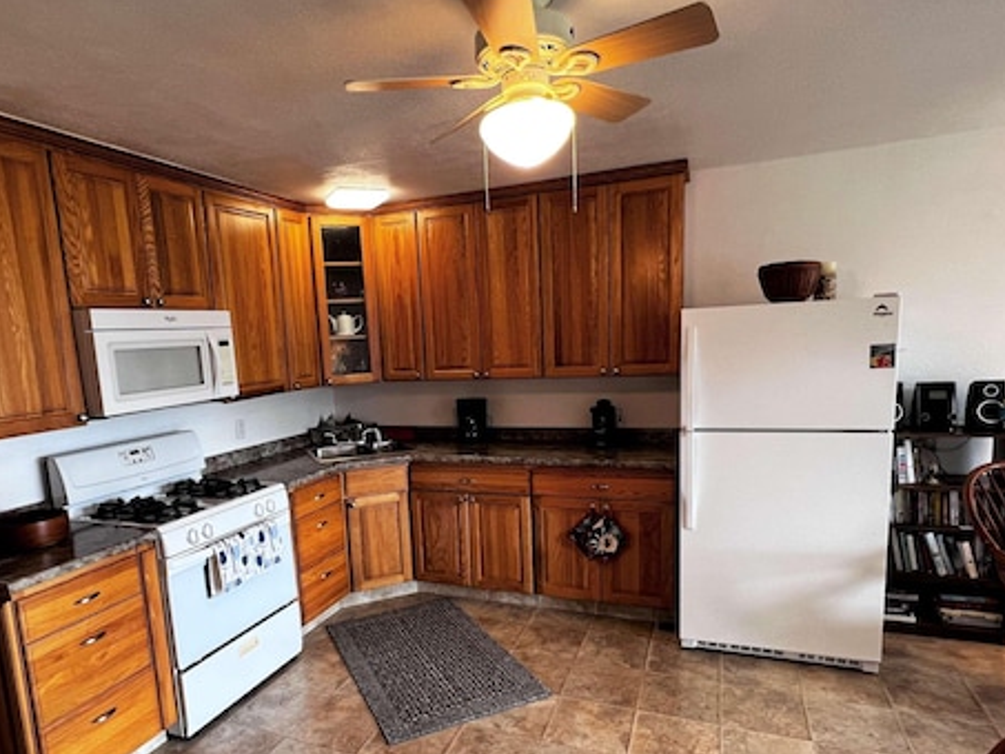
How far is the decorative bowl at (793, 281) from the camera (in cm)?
286.1
